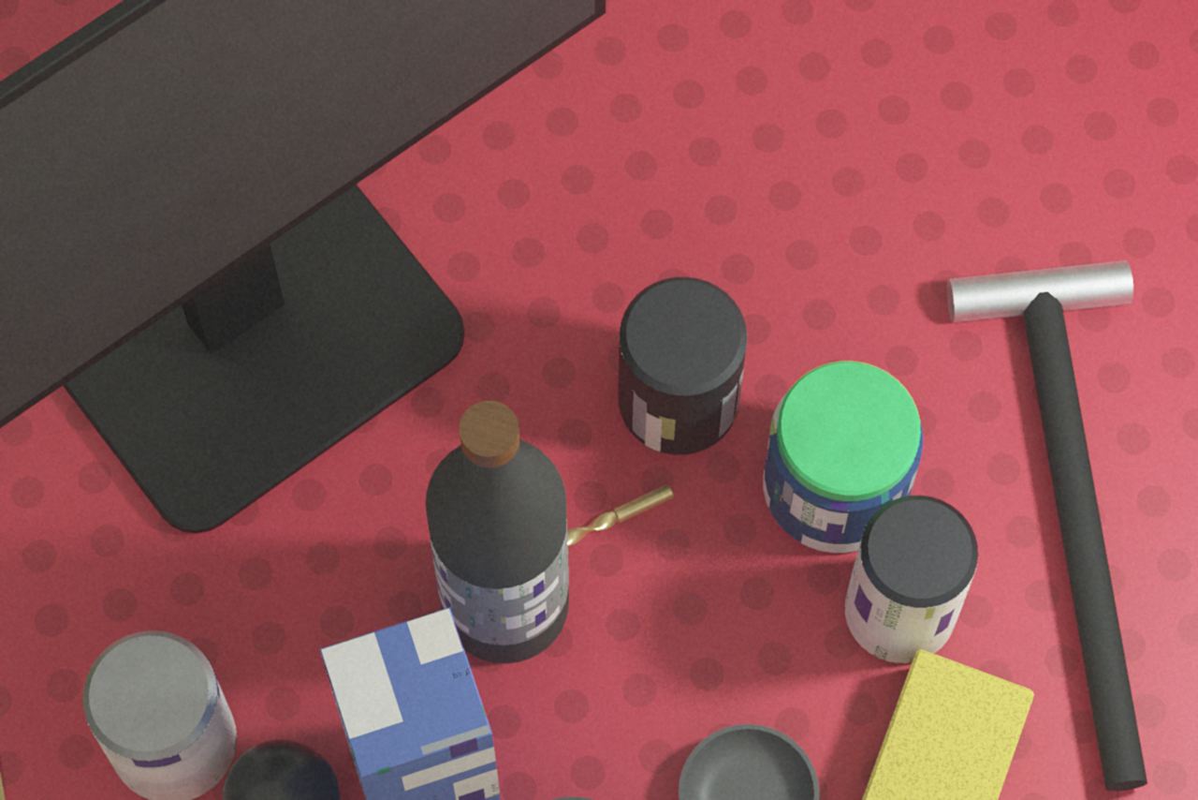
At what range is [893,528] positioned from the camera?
172.6 centimetres

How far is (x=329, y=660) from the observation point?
1.61 m

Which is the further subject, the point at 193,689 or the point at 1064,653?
the point at 1064,653

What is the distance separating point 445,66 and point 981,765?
0.50m

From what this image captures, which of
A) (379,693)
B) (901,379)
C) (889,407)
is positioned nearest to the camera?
(379,693)

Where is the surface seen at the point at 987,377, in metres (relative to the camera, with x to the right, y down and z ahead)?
(0.238, -0.013, 1.889)

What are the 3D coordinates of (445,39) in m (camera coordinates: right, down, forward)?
(-0.086, -0.200, 1.716)

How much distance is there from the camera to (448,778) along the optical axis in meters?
1.66

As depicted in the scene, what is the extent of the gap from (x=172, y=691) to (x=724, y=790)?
0.33 m

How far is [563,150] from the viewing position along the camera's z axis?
194.2 centimetres

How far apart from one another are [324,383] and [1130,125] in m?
0.53

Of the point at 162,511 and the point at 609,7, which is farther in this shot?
the point at 609,7

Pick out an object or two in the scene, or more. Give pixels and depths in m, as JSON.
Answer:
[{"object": "jar", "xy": [840, 453], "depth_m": 1.761}]

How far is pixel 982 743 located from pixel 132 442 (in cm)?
53.7

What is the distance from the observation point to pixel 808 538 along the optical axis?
1830 mm

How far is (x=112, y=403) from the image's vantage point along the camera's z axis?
1.87m

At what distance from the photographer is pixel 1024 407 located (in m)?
1.88

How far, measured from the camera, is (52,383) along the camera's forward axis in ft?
5.71
